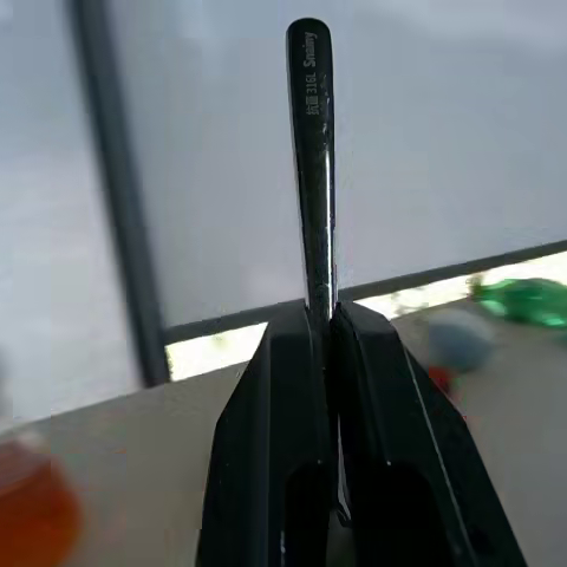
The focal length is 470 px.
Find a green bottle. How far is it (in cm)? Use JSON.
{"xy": [539, 301], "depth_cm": 67.7}
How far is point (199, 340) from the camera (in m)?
0.827
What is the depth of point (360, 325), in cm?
8.2
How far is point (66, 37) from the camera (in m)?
0.667
